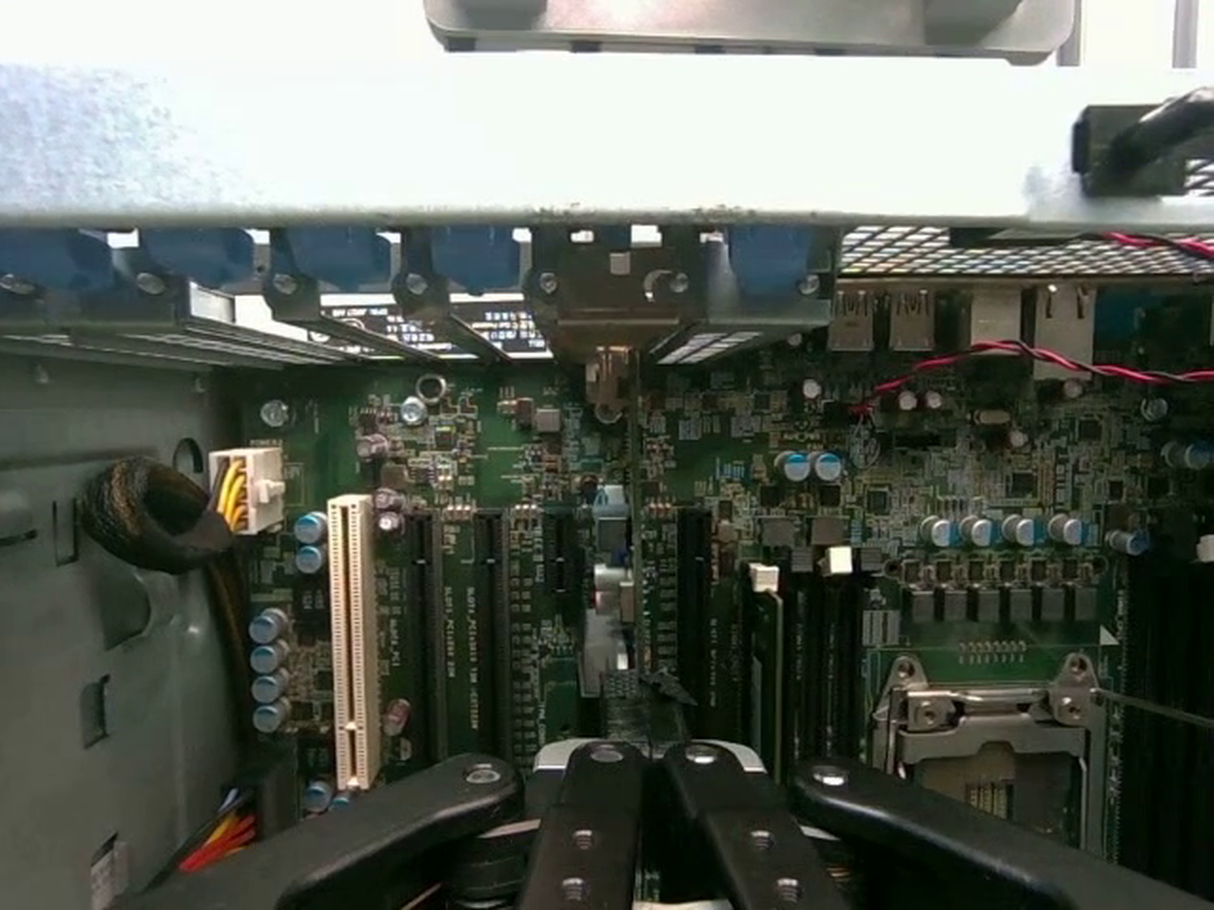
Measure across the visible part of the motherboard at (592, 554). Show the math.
Physical size ≈ 27.2 cm
Edge pixels: (253, 543), (1127, 573)
Size in pixels = √((1127 − 253)² + (573 − 543)²) = 875 px
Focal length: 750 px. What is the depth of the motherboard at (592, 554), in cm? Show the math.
Distance from the camera = focal length × physical size ÷ size in pixels = 750 × 27.2 ÷ 875 = 23.3 cm
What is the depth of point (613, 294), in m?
0.11
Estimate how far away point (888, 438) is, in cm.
22.8
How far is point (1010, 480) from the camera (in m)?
0.23
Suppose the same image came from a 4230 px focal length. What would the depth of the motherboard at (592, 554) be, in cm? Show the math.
Distance from the camera = focal length × physical size ÷ size in pixels = 4230 × 27.2 ÷ 875 = 131.5 cm
